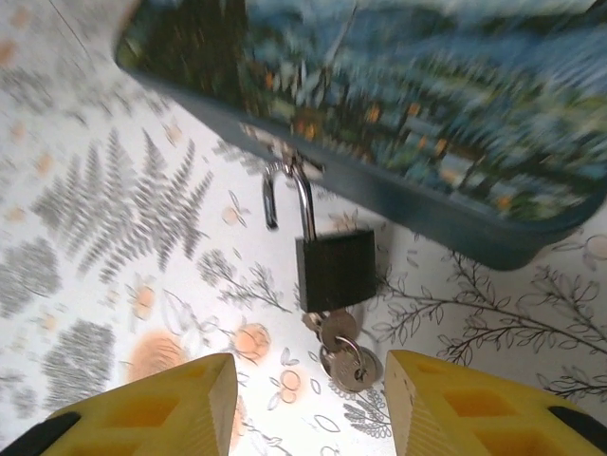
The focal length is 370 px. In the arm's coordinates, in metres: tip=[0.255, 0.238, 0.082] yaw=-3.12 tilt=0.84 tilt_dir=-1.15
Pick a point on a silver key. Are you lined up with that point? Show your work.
Silver key: pixel (340, 323)
Going straight down, the gripper lands at: (372, 361)
Gap right in the picture ≈ -0.012 m
Gap up in the picture ≈ 0.015 m
Picture right, in the arm's axes = (cos(yaw), sin(yaw)) = (cos(-3.12), sin(-3.12)) = (-1.000, -0.022)
Picture up, in the arm's axes = (-sin(yaw), cos(yaw)) = (0.022, -1.000)
Move = gap right · picture right + gap up · picture up = -0.012 · (-1.000, -0.022) + 0.015 · (0.022, -1.000) = (0.012, -0.015) m
New position = tip + move = (0.255, 0.238) + (0.012, -0.015) = (0.267, 0.223) m
Length of the move = √(0.012² + (-0.015)²) = 0.019 m
Lined up (within 0.02 m)? 0.019 < 0.02, so yes
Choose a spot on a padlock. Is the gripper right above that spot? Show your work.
Padlock: pixel (336, 263)
Going straight down, the gripper lands at: (372, 361)
Gap right in the picture ≈ -0.005 m
Gap up in the picture ≈ 0.036 m
Picture right, in the arm's axes = (cos(yaw), sin(yaw)) = (cos(-3.12), sin(-3.12)) = (-1.000, -0.022)
Picture up, in the arm's axes = (-sin(yaw), cos(yaw)) = (0.022, -1.000)
Move = gap right · picture right + gap up · picture up = -0.005 · (-1.000, -0.022) + 0.036 · (0.022, -1.000) = (0.006, -0.036) m
New position = tip + move = (0.255, 0.238) + (0.006, -0.036) = (0.261, 0.202) m
Length of the move = √(0.006² + (-0.036)²) = 0.036 m
Lined up (within 0.02 m)? 0.036 ≥ 0.02, so no
